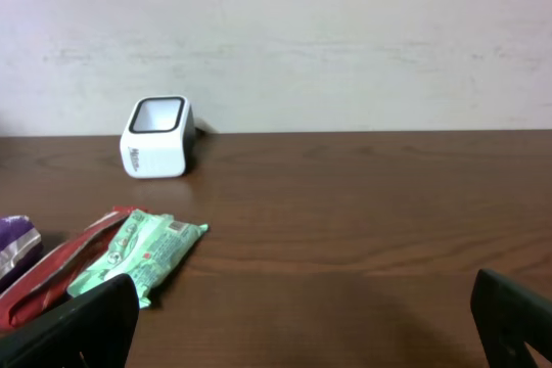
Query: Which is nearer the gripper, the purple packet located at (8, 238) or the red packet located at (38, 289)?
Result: the red packet
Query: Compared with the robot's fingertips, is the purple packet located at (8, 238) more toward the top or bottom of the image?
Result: top
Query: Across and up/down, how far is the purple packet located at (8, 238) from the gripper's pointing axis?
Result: left 27.5 cm, then down 10.5 cm
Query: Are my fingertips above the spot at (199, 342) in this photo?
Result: yes
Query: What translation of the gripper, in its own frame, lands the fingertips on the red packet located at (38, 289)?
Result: left 21.7 cm, then down 12.2 cm, then forward 13.7 cm
